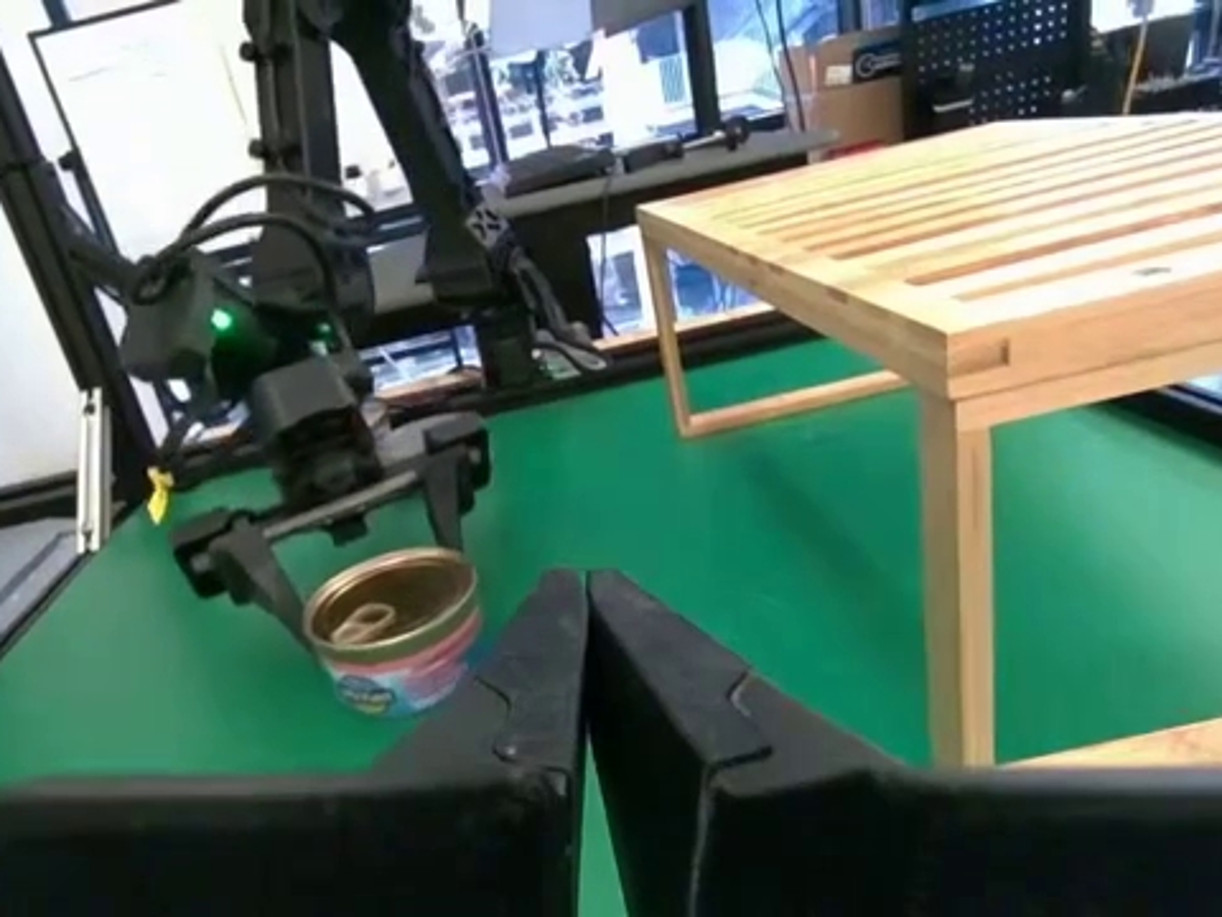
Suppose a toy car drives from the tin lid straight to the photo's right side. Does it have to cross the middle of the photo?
Yes
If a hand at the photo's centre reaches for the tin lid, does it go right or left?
Left
